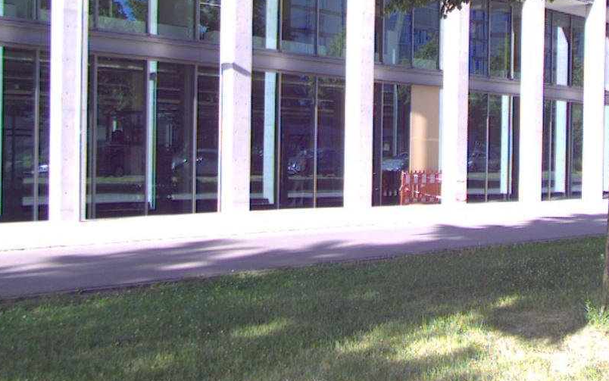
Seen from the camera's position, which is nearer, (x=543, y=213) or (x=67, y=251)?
(x=67, y=251)

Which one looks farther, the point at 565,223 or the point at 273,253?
the point at 565,223

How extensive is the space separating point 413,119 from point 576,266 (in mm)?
13486

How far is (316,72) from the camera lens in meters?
20.2

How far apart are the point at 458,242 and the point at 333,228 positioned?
2472 mm

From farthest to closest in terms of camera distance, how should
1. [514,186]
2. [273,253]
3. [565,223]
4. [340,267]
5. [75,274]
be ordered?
[514,186]
[565,223]
[273,253]
[340,267]
[75,274]

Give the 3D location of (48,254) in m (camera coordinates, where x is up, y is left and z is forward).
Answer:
(-0.82, 3.42, 10.26)

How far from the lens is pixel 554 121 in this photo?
27.3m

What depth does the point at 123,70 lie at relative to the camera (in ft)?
101

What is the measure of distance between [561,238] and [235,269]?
6804 millimetres

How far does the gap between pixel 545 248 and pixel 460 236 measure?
2.18m

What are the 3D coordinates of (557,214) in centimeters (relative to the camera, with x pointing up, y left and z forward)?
(-56, -615, 1804)

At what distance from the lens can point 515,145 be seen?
93.2 ft

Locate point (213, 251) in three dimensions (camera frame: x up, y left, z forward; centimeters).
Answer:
(-83, 127, 1077)

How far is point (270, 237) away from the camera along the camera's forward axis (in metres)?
12.4

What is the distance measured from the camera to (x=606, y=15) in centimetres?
2855

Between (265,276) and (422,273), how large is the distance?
1886 millimetres

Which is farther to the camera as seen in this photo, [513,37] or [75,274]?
[513,37]

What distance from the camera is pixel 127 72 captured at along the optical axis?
31.2m

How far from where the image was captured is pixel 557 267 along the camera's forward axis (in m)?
9.65

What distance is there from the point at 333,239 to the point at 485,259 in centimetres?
291

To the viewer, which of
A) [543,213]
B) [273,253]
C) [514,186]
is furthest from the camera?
[514,186]

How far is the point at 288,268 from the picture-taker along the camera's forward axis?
32.1 ft
